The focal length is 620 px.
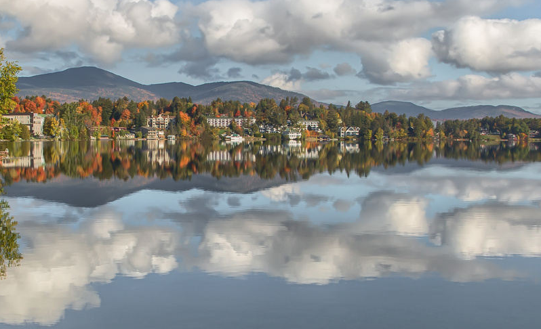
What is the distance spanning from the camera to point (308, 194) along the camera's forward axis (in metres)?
31.0

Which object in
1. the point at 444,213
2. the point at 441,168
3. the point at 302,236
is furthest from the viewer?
the point at 441,168

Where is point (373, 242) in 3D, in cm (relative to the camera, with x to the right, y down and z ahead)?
(277, 210, 1704)

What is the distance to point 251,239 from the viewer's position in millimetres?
17099

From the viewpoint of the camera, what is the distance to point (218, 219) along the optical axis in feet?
69.3

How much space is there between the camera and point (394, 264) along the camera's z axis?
14116 millimetres

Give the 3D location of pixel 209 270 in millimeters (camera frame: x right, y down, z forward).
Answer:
(-1302, 2253, 13129)

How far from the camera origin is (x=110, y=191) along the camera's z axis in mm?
31418

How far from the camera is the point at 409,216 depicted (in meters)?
22.2

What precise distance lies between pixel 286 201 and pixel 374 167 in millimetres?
32943

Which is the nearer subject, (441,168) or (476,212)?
(476,212)

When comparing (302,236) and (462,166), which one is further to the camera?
(462,166)

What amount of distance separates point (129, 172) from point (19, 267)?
3410cm

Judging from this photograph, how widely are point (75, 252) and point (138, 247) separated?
1641mm

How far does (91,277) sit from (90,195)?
57.1ft

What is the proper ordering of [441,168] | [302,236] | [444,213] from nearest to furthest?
[302,236] → [444,213] → [441,168]

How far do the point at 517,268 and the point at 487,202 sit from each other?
1436 centimetres

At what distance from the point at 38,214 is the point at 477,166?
166 feet

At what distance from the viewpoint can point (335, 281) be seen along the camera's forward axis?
1234cm

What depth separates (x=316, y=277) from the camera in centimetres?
1271

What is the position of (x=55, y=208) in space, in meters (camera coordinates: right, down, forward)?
(-8.28, 1.69, 23.43)

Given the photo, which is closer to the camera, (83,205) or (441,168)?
(83,205)

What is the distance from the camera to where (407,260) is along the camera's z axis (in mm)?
14571
